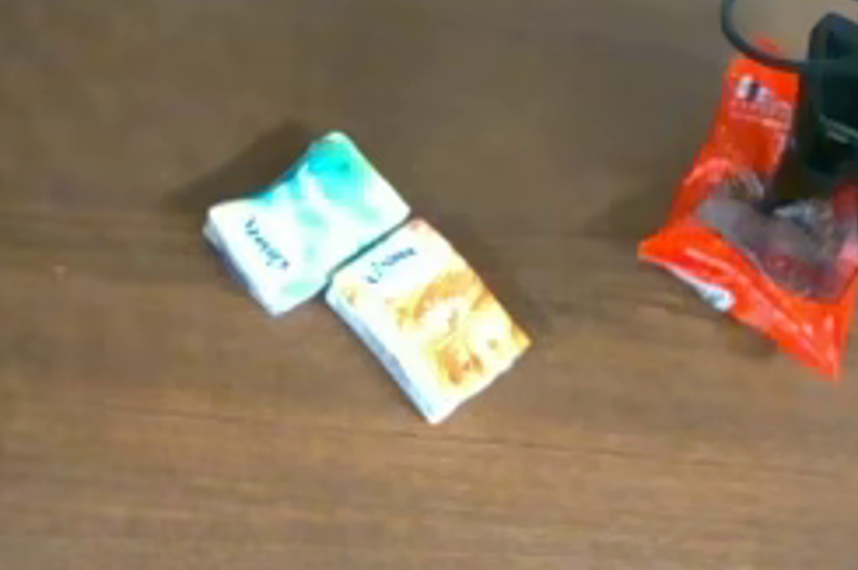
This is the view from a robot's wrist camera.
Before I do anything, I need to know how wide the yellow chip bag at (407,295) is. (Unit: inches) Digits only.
2.1
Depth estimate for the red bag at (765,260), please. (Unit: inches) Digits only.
20.5
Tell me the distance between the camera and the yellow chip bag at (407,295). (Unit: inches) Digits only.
19.1
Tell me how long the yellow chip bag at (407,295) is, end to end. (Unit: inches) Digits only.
3.0
